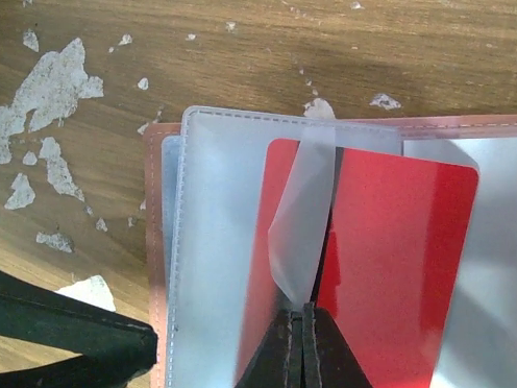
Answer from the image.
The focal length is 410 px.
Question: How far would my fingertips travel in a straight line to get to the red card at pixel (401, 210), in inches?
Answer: approximately 1.5 inches

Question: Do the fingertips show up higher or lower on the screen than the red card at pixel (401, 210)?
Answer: lower

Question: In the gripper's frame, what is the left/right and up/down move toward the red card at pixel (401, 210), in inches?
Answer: right 1.0 inches, then up 0.9 inches

